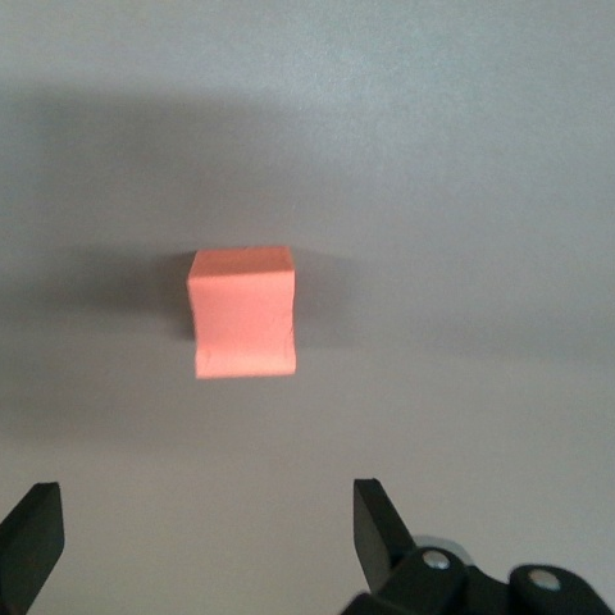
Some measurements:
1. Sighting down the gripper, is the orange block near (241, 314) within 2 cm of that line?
Nope.
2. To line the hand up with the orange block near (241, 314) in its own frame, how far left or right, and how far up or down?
1.2 cm right; 4.3 cm up.
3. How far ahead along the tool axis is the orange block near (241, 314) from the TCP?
Approximately 12.5 cm.
